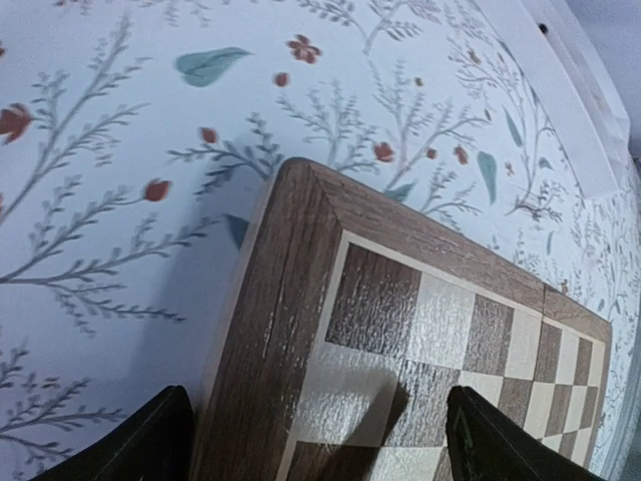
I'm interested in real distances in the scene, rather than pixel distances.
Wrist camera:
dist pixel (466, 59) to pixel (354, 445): 23.4 centimetres
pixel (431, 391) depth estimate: 10.8 centimetres
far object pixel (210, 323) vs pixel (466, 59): pixel (466, 59)
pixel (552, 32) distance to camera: 24.9 centimetres
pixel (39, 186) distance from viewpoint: 8.7 centimetres
